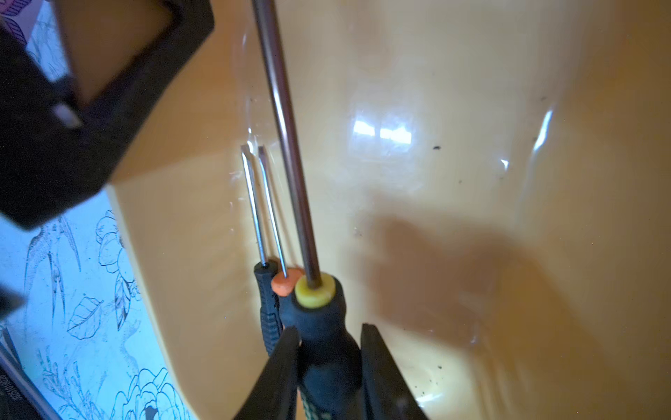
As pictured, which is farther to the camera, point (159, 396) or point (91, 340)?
point (91, 340)

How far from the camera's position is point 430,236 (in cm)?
10.6

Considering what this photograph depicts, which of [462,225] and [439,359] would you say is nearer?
[462,225]

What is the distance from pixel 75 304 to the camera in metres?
0.257

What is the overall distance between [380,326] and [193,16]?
0.156m

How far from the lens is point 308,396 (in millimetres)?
62

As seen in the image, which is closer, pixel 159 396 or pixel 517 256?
pixel 517 256

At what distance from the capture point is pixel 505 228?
0.093m

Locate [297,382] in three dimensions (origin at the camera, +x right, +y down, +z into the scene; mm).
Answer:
(-10, 52, 74)

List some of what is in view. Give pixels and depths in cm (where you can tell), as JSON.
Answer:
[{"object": "long-shaft screwdriver", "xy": [321, 320], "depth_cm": 7.7}, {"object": "orange collar", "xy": [286, 284]}]

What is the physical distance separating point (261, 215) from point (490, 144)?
11.8 cm

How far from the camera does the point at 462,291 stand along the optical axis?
111mm

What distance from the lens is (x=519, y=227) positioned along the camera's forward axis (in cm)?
9.0

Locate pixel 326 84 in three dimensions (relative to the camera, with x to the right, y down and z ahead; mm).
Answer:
(-2, -48, 100)

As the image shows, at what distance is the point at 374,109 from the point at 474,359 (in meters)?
0.126

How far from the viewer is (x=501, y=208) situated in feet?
0.299

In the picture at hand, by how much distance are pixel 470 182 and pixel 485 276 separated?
40 millimetres

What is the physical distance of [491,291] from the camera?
0.340ft
